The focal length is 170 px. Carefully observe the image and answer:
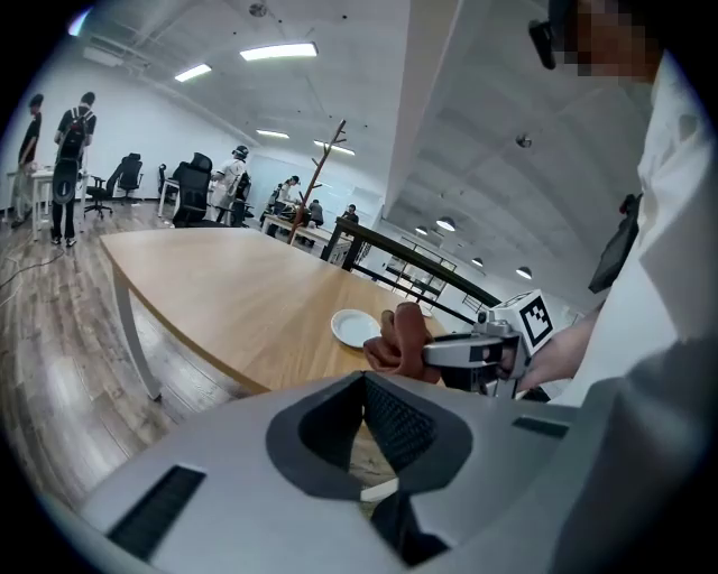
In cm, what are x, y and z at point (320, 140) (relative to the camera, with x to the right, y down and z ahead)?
(-110.0, -415.3, 381.0)

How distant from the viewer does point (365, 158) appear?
4.041 meters

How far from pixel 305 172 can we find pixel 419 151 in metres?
3.425

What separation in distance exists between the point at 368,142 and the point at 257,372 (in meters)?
5.098

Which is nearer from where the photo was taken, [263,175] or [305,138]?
[305,138]

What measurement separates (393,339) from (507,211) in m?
5.265

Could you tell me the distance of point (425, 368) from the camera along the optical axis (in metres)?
0.188

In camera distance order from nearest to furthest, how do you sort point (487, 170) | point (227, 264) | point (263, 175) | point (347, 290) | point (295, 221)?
1. point (227, 264)
2. point (347, 290)
3. point (295, 221)
4. point (487, 170)
5. point (263, 175)

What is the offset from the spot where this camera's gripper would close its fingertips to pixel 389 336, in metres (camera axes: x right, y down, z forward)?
(0.026, 0.001, 0.073)

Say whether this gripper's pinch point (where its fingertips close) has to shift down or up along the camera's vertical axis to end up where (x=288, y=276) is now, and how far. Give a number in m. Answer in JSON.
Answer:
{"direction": "up", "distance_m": 0.092}

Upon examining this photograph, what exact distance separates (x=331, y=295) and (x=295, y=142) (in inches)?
236.00

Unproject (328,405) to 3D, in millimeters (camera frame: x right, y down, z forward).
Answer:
(-14, 54, 68)

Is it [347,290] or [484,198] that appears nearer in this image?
[347,290]

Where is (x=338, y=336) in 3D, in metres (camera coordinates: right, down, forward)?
(-0.044, 0.102, 0.342)

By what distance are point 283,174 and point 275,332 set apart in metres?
6.101

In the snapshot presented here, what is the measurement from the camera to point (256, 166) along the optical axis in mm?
4439

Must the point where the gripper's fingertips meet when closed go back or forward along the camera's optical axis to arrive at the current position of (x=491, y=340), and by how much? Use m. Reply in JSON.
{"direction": "forward", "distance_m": 0.063}

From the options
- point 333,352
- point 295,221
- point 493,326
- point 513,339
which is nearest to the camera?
point 513,339

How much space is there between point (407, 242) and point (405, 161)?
426.0 centimetres

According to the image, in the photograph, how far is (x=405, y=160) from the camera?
2014 millimetres

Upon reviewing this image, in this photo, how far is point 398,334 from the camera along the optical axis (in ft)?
0.563

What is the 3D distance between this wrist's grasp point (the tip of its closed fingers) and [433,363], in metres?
0.116

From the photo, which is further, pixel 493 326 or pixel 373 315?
pixel 373 315

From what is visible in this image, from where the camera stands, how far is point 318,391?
74 millimetres

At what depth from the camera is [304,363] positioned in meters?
0.257

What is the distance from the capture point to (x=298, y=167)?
455.4cm

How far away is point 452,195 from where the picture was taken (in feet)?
13.050
